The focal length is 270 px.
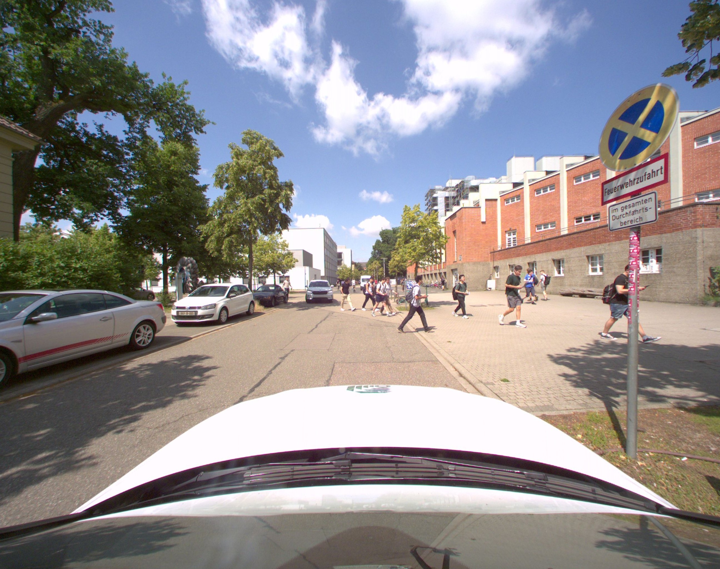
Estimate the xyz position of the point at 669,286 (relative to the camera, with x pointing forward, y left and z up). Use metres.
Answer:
(12.06, -13.64, -0.13)

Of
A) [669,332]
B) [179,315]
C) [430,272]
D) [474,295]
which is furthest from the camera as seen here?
[430,272]

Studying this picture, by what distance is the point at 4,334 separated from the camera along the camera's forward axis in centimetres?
377

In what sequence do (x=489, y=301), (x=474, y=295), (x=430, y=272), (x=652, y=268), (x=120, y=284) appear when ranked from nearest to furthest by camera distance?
(x=120, y=284) → (x=652, y=268) → (x=489, y=301) → (x=474, y=295) → (x=430, y=272)

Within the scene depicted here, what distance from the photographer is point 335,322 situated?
10.3 meters

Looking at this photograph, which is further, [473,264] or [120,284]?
[473,264]

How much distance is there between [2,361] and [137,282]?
13222mm

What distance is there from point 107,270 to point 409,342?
1076 cm

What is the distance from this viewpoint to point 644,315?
31.0 feet

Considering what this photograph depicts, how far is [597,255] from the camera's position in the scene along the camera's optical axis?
619 inches

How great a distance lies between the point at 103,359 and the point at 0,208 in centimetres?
1208

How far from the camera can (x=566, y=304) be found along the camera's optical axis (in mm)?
13673

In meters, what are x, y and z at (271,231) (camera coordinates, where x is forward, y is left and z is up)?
(14.67, 5.11, 2.76)

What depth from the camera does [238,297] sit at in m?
10.9

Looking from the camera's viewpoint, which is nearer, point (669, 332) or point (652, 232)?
point (669, 332)

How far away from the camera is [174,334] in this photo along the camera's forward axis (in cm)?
782

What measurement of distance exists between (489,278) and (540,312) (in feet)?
60.3

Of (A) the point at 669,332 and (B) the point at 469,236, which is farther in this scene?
(B) the point at 469,236

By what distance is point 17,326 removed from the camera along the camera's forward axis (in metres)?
3.93

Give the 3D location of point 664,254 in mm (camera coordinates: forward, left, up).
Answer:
(12218, -13600, 1291)

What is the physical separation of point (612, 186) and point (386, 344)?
16.9ft

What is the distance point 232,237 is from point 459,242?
24.0 meters

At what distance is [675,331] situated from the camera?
273 inches
